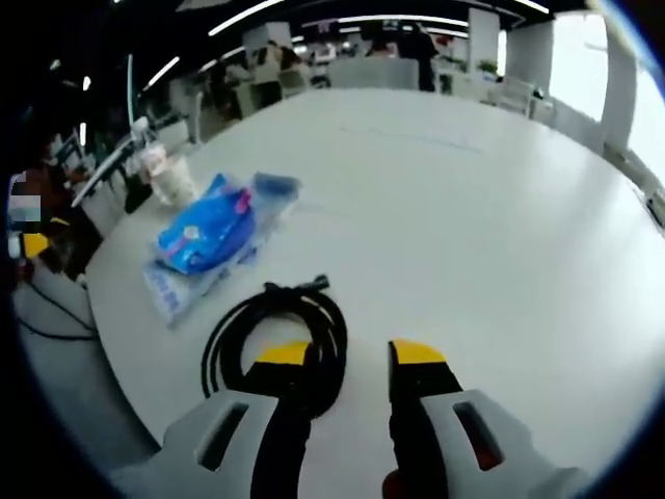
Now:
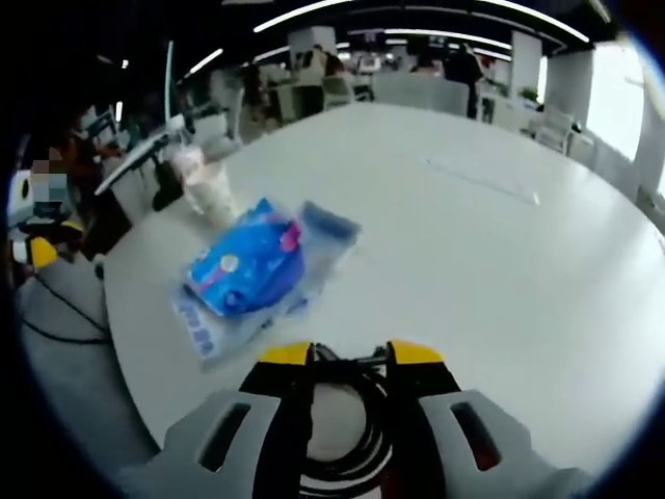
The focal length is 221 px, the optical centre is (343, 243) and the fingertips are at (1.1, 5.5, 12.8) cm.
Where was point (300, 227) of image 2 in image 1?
[250, 192]
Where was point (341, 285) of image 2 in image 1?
[287, 234]
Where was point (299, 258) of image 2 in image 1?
[250, 218]
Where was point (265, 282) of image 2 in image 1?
[221, 241]
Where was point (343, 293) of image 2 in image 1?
[289, 240]
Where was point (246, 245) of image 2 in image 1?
[205, 216]
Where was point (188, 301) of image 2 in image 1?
[159, 271]
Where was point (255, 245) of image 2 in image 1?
[212, 216]
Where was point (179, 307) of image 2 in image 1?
[151, 276]
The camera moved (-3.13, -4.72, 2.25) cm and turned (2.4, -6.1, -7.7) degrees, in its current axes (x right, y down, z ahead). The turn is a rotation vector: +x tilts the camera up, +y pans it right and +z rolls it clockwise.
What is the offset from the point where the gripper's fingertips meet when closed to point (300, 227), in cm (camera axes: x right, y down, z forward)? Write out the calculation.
Match in image 1: (250, 192)
Lens distortion: too large to triangulate
Depth ≈ 26.6 cm
Right of the camera = (x − centre x) × depth / focal length = (300 − 343) × 26.6 / 221 = -5.2 cm
Down from the camera = (y − centre y) × depth / focal length = (227 − 243) × 26.6 / 221 = -1.9 cm
Offset = (right, down, depth) − fingertips = (-5.2, -1.9, 26.6) − (1.1, 5.5, 12.8) = (-6.3, -7.4, 13.8) cm
Between the fingers? no
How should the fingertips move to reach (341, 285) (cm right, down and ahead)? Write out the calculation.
Match in image 1: (287, 234)
Lens distortion: small
Without the rotation = (287, 234) rotated by (-2.4, 6.1, 7.7) degrees = (313, 238)
Shift in y = 238 − 285 = -47 px
Pixels from centre = 238 − 243 = -5 px
Depth = (focal length × move down − pixels from centre × move ahead) / shift = (221 × (-4.72) − (-5) × 2.25) / (-47) = (-1043.12 − (-11.25)) / (-47) = -1031.87 / (-47) = 22.0 cm
Right of the camera = (x − centre x) × depth / focal length = (341 − 343) × 22.0 / 221 = -0.2 cm
Down from the camera = (y − centre y) × depth / focal length = (285 − 243) × 22.0 / 221 = 4.2 cm
Offset = (right, down, depth) − fingertips = (-0.2, 4.2, 22.0) − (1.1, 5.5, 12.8) = (-1.3, -1.3, 9.2) cm
Between the fingers? no
